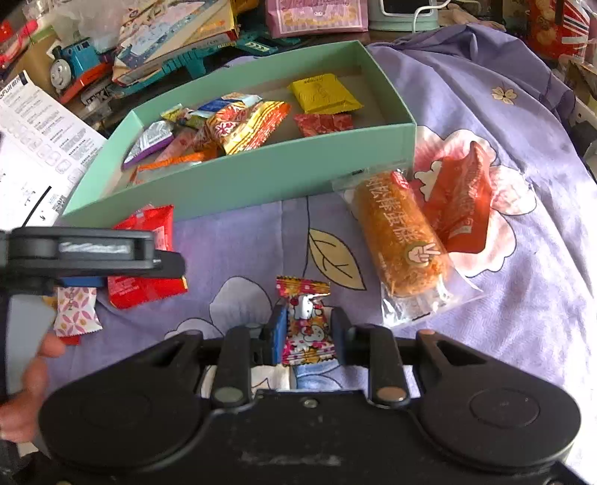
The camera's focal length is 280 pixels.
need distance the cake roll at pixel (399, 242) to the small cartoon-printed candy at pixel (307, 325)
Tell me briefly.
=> About 6.8 centimetres, straight-line.
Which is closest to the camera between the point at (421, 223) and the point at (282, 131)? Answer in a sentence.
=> The point at (421, 223) is the nearer one.
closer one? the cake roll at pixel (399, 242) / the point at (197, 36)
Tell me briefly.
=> Should be the cake roll at pixel (399, 242).
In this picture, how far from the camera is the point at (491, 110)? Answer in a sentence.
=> That's 25.5 centimetres.
